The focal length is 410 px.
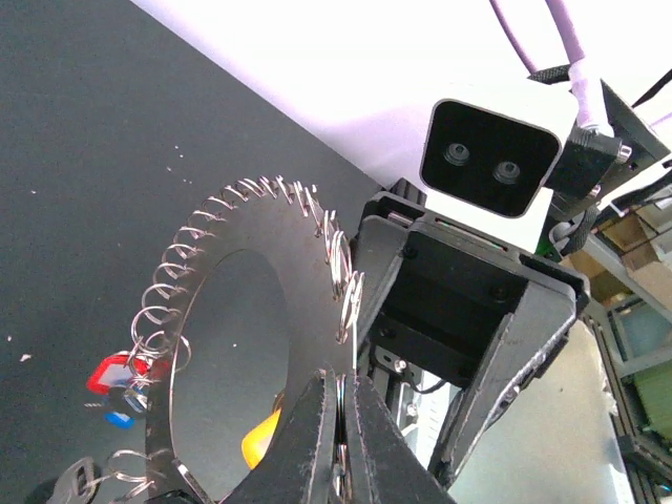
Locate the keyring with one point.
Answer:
(310, 263)

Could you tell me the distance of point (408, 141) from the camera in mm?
723

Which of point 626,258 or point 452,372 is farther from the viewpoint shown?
point 626,258

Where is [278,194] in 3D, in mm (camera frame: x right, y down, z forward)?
(-20, -21, 141)

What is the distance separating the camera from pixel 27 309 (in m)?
0.31

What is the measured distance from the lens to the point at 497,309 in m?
0.17

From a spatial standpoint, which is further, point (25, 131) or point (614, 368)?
point (614, 368)

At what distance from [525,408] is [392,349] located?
49.3 cm

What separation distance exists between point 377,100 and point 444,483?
25.97 inches

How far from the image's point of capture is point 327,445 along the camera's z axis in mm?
65

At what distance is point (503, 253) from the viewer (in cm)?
17.0

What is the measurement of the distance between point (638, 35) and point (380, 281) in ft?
2.03

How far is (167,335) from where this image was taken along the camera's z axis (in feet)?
0.68

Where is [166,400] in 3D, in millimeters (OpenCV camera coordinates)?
(-82, 70, 197)

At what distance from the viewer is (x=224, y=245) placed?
166mm

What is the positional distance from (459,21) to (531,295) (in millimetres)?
572

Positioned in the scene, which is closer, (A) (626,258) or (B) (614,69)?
(B) (614,69)

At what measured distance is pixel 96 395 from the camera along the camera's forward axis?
0.30 metres
